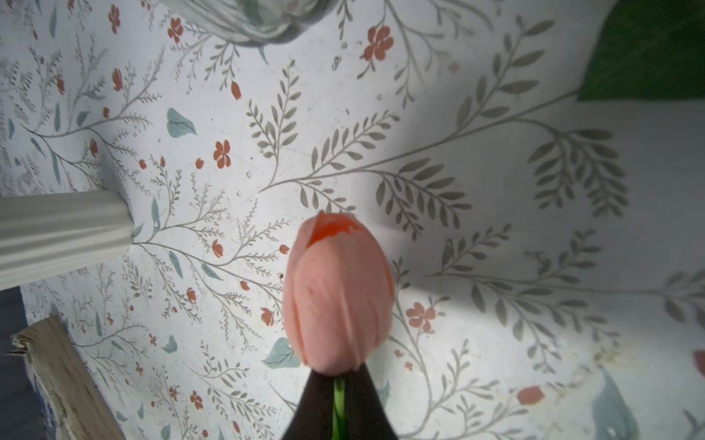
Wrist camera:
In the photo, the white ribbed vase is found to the left of the gripper.
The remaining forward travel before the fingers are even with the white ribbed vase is 8.9 centimeters.
